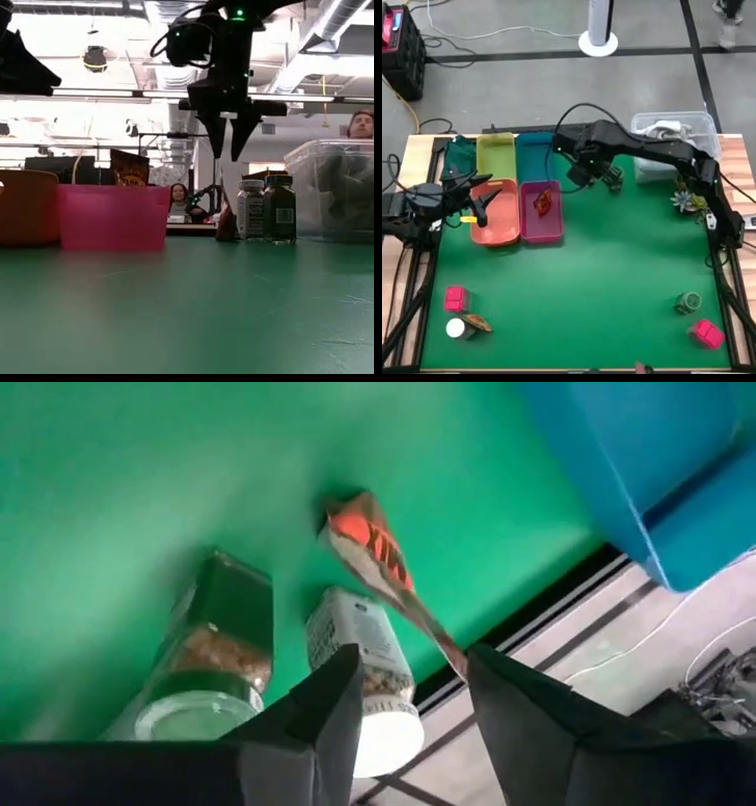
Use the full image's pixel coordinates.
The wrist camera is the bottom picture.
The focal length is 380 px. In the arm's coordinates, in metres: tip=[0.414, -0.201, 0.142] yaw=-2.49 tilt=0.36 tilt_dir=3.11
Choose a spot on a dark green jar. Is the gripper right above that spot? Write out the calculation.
Dark green jar: pixel (213, 665)
Spot straight below the gripper: (347, 525)
Error right in the picture ≈ -0.066 m
Error up in the picture ≈ -0.027 m
Picture right, in the arm's axes = (cos(yaw), sin(yaw)) = (cos(-2.49), sin(-2.49)) = (-0.795, -0.606)
Picture up, in the arm's axes = (-sin(yaw), cos(yaw)) = (0.606, -0.795)
Move = error right * picture right + error up * picture up = -0.066 * (-0.795, -0.606) + (-0.027) * (0.606, -0.795) = (0.036, 0.061) m
Target = tip + move = (0.414, -0.201) + (0.036, 0.061) = (0.450, -0.140) m
Length of the move = sqrt(0.036^2 + 0.061^2) = 0.071 m
Lined up (within 0.02 m)? 0.071 >= 0.02, so no
